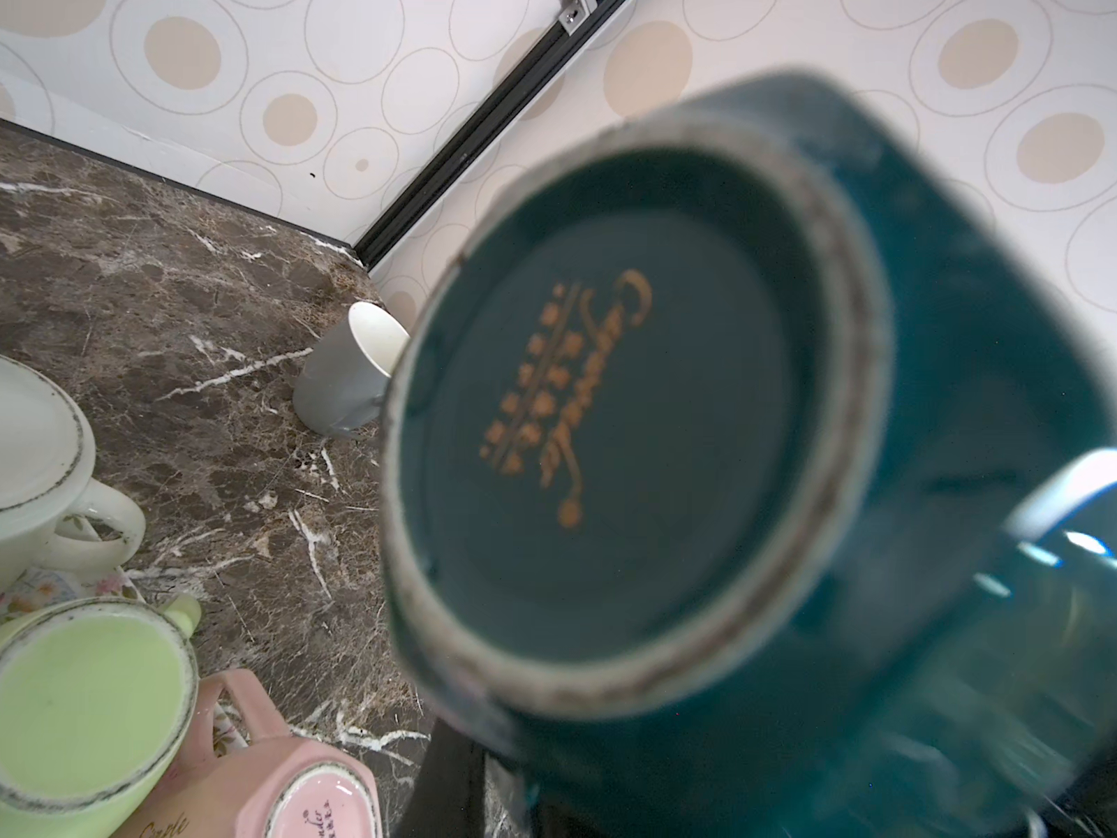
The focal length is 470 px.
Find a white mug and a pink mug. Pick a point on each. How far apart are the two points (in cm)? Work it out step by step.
White mug: at (348, 368), depth ≈ 37.8 cm
Pink mug: at (283, 787), depth ≈ 16.4 cm
Gap in the image plane ≈ 16.6 cm
Depth gap = 37.8 - 16.4 = 21.4 cm
Straight-line distance = √(gap in the image plane² + depth gap²) = √(16.6² + 21.4²) = 27.1 cm
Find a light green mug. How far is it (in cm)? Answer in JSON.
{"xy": [31, 740], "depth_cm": 12.9}
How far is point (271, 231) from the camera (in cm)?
53.8
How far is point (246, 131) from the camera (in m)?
0.49
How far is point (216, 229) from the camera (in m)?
0.47
